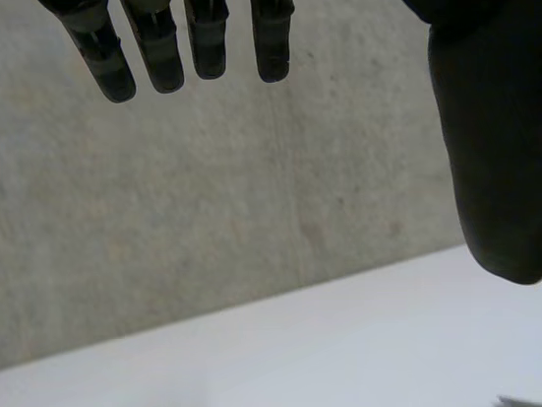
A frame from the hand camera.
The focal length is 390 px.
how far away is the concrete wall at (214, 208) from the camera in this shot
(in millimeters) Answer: I'd say 681 mm.
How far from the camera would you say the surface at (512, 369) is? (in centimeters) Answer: Approximately 41.5 cm.
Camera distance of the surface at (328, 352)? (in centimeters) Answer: I'd say 51.4 cm.
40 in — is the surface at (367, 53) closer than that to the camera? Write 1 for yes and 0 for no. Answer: 1
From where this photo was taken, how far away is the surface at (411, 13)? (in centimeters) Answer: The camera is 72.6 cm from the surface at (411, 13).
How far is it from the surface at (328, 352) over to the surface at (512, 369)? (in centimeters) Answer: They're about 21.5 cm apart.
